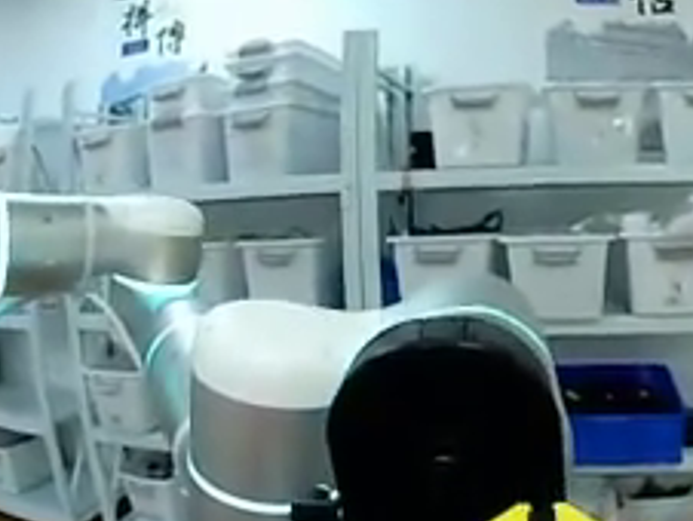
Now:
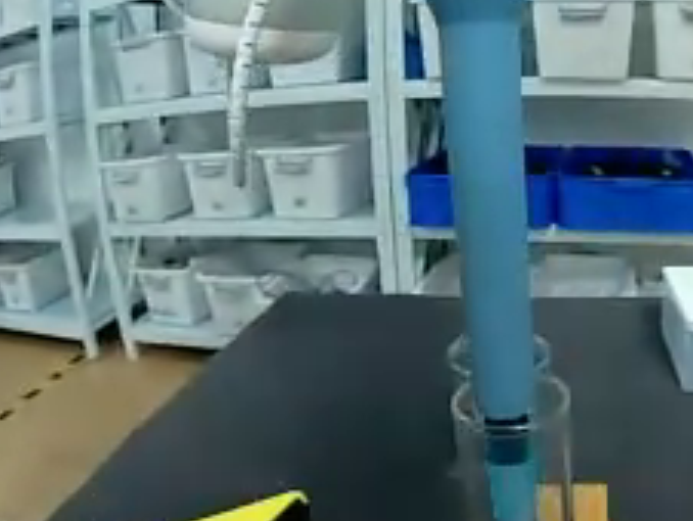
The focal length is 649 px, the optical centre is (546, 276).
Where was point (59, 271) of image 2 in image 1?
[42, 459]
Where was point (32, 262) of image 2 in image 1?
[15, 447]
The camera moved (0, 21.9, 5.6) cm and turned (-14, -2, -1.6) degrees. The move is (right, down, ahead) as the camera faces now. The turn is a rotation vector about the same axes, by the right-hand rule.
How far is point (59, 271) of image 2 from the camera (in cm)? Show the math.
Same point in image 1: (42, 459)
Lens distortion: too large to triangulate
Depth by eye ≈ 238.5 cm
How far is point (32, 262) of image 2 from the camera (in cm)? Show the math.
Same point in image 1: (15, 447)
Lens distortion: too large to triangulate
Depth by eye ≈ 219.8 cm
